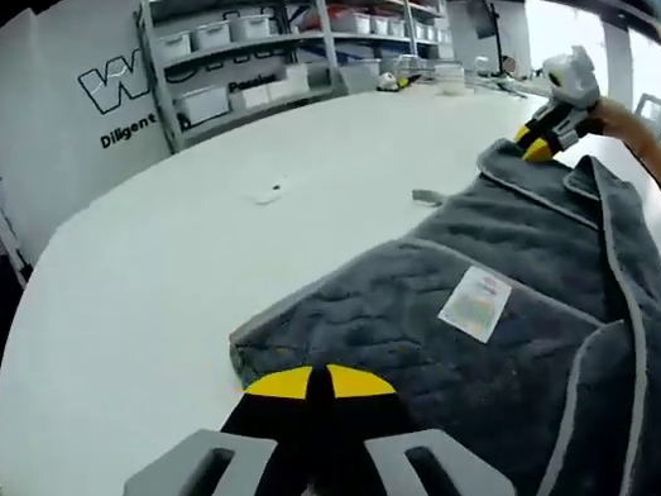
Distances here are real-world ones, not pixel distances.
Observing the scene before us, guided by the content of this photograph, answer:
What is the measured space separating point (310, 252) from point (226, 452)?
0.16m

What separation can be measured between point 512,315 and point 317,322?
4.30 inches

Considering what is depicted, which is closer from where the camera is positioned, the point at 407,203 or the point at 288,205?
the point at 407,203

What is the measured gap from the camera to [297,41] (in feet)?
7.18

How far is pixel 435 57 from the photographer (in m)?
3.63

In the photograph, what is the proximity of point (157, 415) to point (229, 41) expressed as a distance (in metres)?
2.35

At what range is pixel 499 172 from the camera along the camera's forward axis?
251 millimetres

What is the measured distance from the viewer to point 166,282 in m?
0.20

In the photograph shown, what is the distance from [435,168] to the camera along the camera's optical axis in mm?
297

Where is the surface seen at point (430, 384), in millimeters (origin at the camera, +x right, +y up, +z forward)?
(45, -60, 103)

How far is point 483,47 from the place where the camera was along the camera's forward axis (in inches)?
136.59

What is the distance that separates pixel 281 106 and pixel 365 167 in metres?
2.71

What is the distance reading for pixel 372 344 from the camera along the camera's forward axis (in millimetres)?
124

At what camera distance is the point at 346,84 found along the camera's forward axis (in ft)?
6.76

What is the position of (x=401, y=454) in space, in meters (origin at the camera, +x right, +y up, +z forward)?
(0.019, -0.054, 0.053)

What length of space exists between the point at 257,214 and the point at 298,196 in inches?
1.92

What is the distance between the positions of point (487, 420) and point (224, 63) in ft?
9.36

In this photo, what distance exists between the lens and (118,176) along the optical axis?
5.633ft

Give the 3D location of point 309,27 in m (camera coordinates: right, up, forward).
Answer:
(-0.200, 2.432, 2.216)

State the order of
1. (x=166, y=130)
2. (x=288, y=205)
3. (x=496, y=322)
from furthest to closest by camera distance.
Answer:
(x=166, y=130) → (x=288, y=205) → (x=496, y=322)

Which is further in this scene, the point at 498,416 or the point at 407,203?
the point at 407,203

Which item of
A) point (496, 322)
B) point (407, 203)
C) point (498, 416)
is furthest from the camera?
point (407, 203)

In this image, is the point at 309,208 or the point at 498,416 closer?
the point at 498,416
